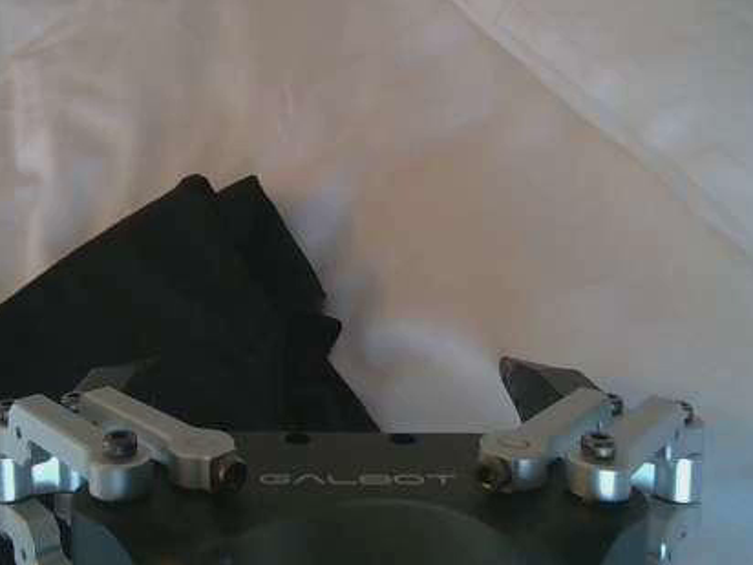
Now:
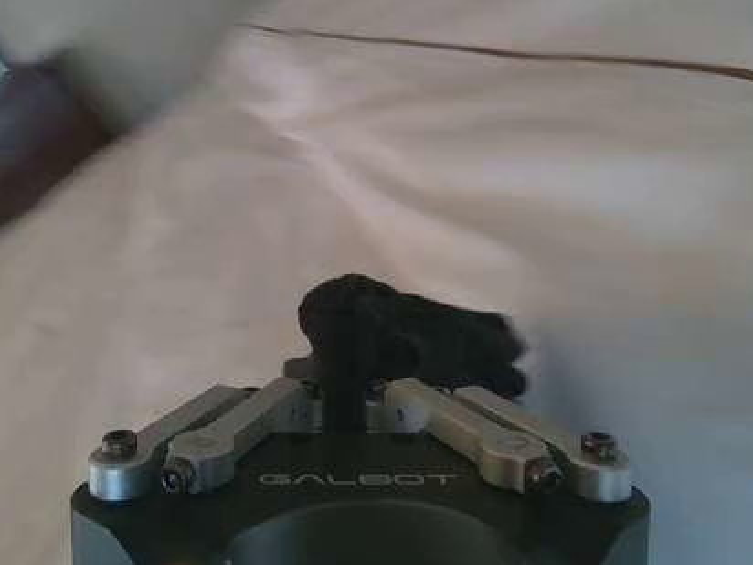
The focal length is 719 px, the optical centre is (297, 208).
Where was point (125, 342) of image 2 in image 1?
out of view
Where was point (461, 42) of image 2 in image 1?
out of view
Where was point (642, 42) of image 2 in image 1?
out of view
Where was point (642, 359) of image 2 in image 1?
out of view
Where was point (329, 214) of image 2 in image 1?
out of view
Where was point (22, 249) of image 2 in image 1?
out of view
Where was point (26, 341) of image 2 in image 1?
out of view
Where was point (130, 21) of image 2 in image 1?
out of view
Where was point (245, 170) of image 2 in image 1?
out of view
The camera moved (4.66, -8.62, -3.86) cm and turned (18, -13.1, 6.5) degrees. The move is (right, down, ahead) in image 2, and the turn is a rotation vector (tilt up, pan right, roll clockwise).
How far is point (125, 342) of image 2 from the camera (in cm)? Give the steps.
Match in image 1: out of view, so can't triangulate
Depth ≈ 67.6 cm
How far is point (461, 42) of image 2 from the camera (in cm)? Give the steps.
Match in image 1: out of view, so can't triangulate
Depth ≈ 51.1 cm
